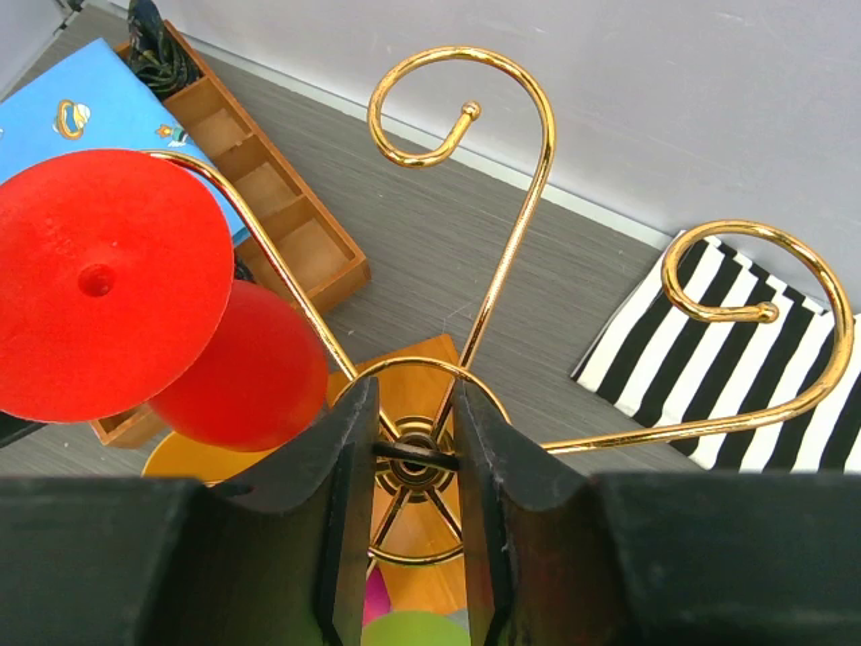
* **the black-and-white striped cloth at column 673, row 337 lateral side relative to the gripper:** right
* **TCP approach offset of the black-and-white striped cloth at column 673, row 337 (m):** 0.22
